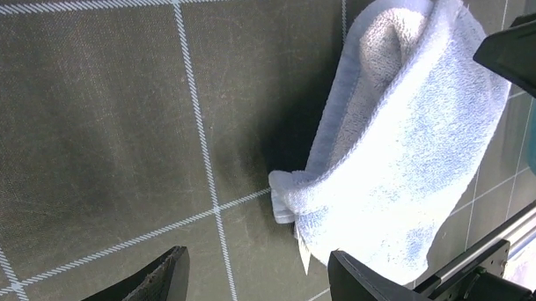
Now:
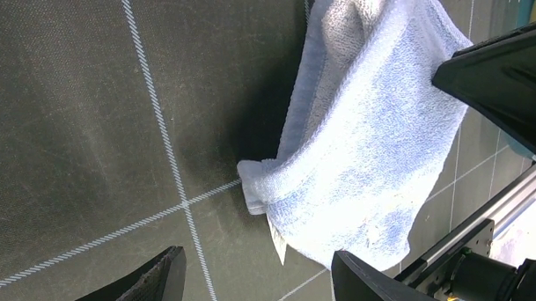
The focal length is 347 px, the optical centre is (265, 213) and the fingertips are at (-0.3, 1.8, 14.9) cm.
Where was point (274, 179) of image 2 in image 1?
[308, 191]
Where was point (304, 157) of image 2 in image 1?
[338, 173]
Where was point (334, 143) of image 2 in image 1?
[367, 160]
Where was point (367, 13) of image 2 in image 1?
[406, 36]
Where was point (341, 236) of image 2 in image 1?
[363, 249]
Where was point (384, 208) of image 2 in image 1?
[407, 224]
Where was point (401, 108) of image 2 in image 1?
[433, 129]
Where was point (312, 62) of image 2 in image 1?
[346, 79]
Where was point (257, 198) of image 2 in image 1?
[286, 208]
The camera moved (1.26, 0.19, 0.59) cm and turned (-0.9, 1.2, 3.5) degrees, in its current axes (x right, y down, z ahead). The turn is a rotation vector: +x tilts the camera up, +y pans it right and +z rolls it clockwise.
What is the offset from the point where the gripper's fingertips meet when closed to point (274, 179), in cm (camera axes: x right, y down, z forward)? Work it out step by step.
Same point in image 1: (308, 191)
Lens distortion: small
With the camera's turn undone = (308, 191) rotated by (0.9, -1.2, -3.5) degrees = (299, 183)
Disparity in x = 299 − 274 = 25 px
Pixels from centre = 299 − 265 = 34 px
Depth = (focal length × move right − pixels from centre × move ahead) / disparity = (347 × 1.26 − 34 × 0.59) / 25 = (437.22 − 20.06) / 25 = 417.16 / 25 = 16.7 cm
Right of the camera = (x − centre x) × depth / focal length = (274 − 265) × 16.7 / 347 = 0.4 cm
Down from the camera = (y − centre y) × depth / focal length = (179 − 213) × 16.7 / 347 = -1.6 cm
From the fingertips = (right, down, depth) − fingertips = (0.4, -1.6, 16.7) − (-0.3, 1.8, 14.9) = (0.7, -3.4, 1.8) cm
Is that point where the fingertips would close? no
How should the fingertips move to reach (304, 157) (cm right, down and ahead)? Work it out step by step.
Same point in image 1: (338, 173)
Lens distortion: small
With the camera's turn undone = (338, 173) rotated by (0.9, -1.2, -3.5) degrees = (328, 163)
Disparity in x = 328 − 304 = 24 px
Pixels from centre = 328 − 265 = 63 px
Depth = (focal length × move right − pixels from centre × move ahead) / disparity = (347 × 1.26 − 63 × 0.59) / 24 = (437.22 − 37.17) / 24 = 400.05 / 24 = 16.7 cm
Right of the camera = (x − centre x) × depth / focal length = (304 − 265) × 16.7 / 347 = 1.9 cm
Down from the camera = (y − centre y) × depth / focal length = (157 − 213) × 16.7 / 347 = -2.7 cm
From the fingertips = (right, down, depth) − fingertips = (1.9, -2.7, 16.7) − (-0.3, 1.8, 14.9) = (2.2, -4.5, 1.8) cm
Is that point where the fingertips would close? no
